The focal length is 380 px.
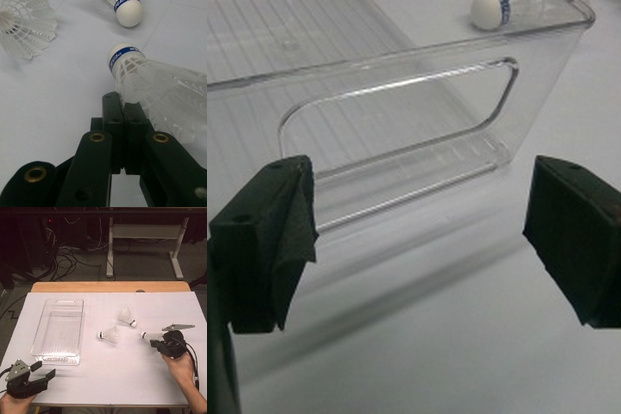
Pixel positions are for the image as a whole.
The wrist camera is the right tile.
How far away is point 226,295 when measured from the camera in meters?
0.074

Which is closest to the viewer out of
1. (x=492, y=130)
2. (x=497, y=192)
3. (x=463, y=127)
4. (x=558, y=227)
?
(x=558, y=227)

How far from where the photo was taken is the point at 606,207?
0.079m

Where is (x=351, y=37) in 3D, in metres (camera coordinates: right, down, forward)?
(-0.041, -0.111, 0.243)

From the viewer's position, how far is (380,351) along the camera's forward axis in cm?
13.4

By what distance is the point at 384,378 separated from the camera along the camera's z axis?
129 mm

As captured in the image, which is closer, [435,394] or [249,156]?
[249,156]

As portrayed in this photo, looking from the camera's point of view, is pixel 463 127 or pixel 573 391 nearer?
pixel 573 391

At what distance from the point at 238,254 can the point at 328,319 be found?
2.86 inches

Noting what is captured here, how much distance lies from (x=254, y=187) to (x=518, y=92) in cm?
10.8

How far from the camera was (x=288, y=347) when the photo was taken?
0.129 m

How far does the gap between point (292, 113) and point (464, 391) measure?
108 millimetres

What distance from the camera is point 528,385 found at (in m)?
0.137

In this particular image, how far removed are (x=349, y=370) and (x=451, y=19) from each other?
0.253 meters

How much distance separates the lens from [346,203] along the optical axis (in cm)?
16.6

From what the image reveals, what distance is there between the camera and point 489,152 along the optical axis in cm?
20.1

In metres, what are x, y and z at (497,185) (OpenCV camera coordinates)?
(0.042, -0.011, 0.191)
